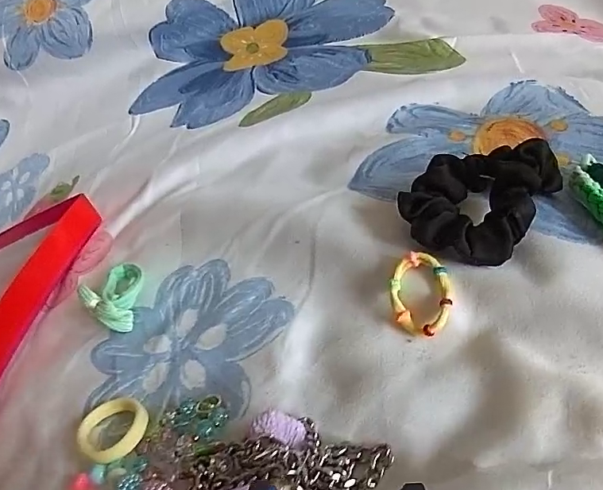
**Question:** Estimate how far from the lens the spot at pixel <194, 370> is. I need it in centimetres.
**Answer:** 21

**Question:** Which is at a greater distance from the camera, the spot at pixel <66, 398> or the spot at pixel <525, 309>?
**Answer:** spot at pixel <66, 398>

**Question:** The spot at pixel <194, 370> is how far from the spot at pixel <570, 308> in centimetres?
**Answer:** 16

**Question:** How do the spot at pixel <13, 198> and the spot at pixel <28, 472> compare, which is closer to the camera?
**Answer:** spot at pixel <28, 472>

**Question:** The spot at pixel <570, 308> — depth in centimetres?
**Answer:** 16

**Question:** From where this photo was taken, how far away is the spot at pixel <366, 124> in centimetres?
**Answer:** 32

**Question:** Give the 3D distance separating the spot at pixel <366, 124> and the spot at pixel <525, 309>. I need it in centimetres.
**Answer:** 19

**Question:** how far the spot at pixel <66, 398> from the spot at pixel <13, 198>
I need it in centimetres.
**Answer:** 38

